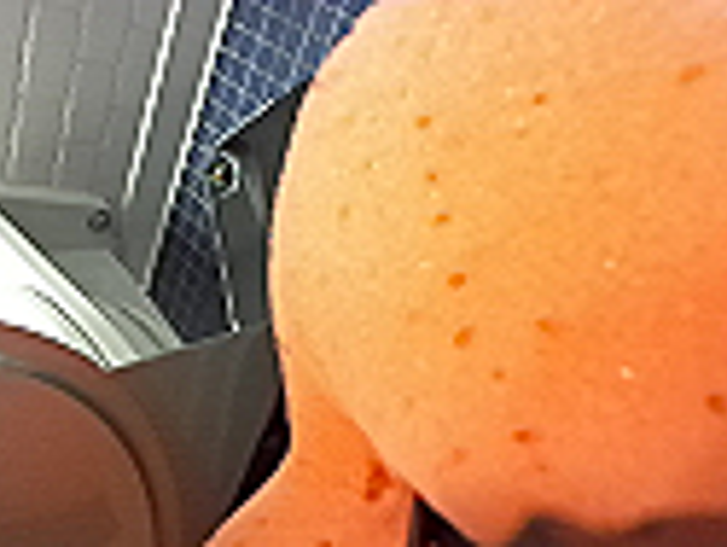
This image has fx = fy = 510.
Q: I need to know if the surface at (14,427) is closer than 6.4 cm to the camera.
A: No
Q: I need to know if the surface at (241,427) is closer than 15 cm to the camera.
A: No
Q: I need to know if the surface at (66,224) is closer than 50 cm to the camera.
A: No
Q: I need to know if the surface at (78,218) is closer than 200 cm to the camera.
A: Yes
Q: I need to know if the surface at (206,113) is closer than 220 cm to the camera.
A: Yes
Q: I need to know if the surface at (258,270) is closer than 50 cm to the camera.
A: No
